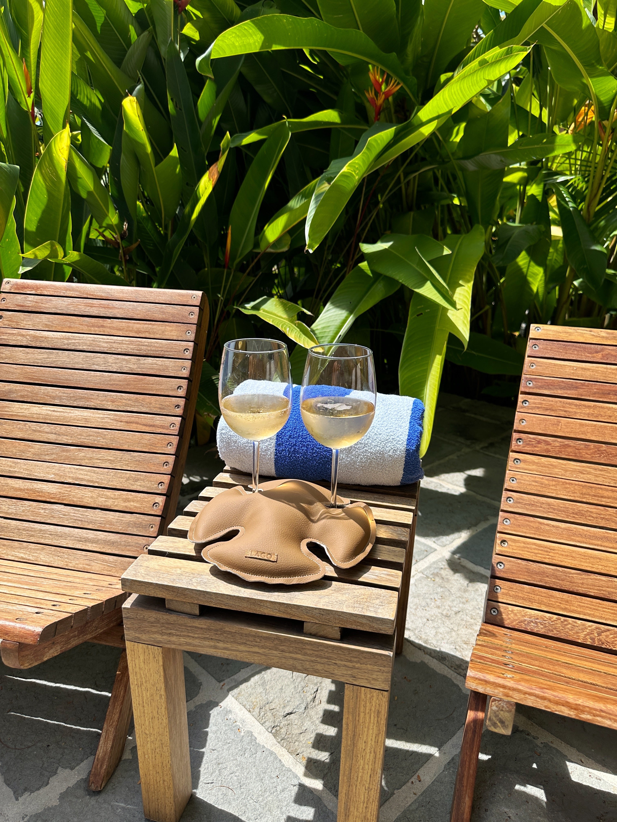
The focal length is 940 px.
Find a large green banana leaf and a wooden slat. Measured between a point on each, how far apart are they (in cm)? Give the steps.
Large green banana leaf: pixel (438, 325), depth: about 210.2 cm
Wooden slat: pixel (265, 595), depth: about 125.3 cm
Gap in the image plane: about 55.6 cm
Depth gap = 210.2 - 125.3 = 84.9 cm
Distance = sqrt(gap in the image plane^2 + depth gap^2) = sqrt(55.6^2 + 84.9^2) = 101.5 cm
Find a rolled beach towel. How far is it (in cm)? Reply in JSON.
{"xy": [315, 458], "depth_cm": 156.7}
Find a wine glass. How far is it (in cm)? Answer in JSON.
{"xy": [338, 399], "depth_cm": 130.1}
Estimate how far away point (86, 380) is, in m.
1.779
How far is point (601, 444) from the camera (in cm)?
162.9
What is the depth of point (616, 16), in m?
2.256
